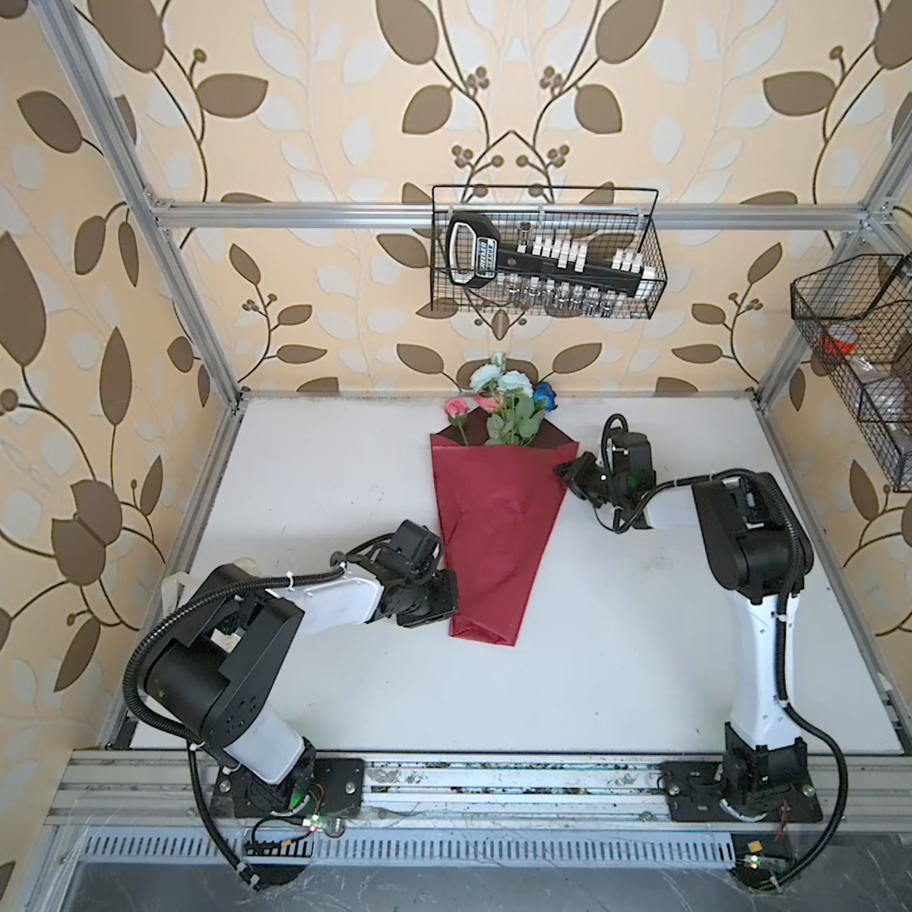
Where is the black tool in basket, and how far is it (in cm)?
(476, 254), 87.7 cm
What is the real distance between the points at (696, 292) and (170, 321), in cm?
100.7
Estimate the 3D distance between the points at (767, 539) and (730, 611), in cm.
9.8
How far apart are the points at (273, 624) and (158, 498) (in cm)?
66.1
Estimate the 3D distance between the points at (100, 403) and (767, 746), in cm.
100.7
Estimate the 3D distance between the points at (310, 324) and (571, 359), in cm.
54.6
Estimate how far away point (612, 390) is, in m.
1.262
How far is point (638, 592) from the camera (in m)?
0.940
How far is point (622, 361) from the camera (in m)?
1.200
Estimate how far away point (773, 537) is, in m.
0.613
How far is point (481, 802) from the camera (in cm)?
74.5
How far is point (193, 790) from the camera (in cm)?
74.6
